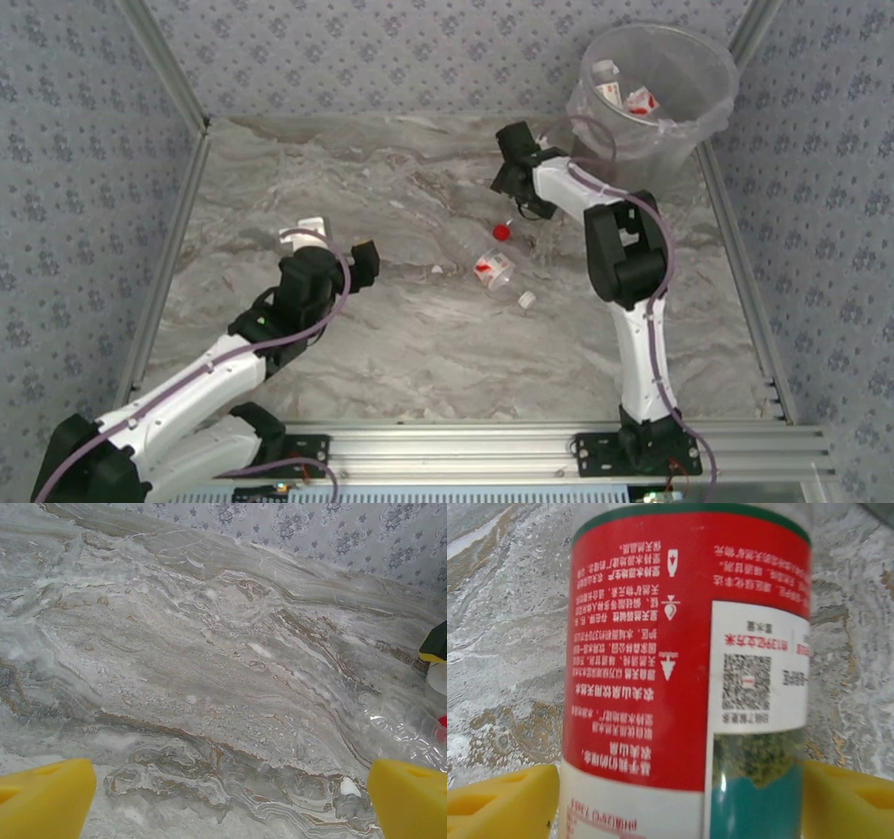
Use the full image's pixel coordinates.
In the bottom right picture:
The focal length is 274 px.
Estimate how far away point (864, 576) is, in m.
0.101
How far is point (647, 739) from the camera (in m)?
0.051
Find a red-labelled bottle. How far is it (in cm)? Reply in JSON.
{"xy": [685, 643], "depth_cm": 5.0}
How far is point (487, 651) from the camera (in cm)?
12.5
